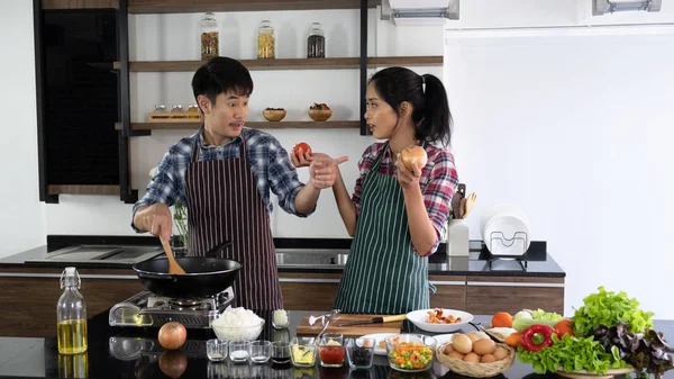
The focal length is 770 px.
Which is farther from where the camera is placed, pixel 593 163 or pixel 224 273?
pixel 593 163

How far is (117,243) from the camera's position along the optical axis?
15.0ft

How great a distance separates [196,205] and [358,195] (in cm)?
64

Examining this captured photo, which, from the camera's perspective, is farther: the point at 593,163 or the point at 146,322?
the point at 593,163

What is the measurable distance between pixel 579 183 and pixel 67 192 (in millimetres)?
2887

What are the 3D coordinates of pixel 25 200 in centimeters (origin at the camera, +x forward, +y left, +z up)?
(460, 187, -7)

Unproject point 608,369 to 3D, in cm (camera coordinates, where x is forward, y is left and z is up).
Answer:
(190, -67, -45)

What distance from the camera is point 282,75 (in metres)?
4.37

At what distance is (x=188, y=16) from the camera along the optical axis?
441cm

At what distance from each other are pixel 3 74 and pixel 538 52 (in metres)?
3.09

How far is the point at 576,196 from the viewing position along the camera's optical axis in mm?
4281

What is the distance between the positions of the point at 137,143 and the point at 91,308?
3.41 feet

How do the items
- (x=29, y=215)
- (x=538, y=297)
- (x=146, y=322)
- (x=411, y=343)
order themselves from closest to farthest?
(x=411, y=343), (x=146, y=322), (x=538, y=297), (x=29, y=215)

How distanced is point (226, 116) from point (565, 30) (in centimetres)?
224

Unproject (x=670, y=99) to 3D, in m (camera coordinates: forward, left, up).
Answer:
(4.16, -1.81, 0.49)

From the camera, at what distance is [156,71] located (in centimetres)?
442

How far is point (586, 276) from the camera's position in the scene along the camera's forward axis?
14.1 ft

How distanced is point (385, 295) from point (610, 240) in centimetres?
208

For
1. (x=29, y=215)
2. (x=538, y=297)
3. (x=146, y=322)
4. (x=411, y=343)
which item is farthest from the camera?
(x=29, y=215)

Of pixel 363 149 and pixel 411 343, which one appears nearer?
pixel 411 343

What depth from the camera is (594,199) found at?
4.27 m

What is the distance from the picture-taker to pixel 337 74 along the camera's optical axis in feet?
14.2

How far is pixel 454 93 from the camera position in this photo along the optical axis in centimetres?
430
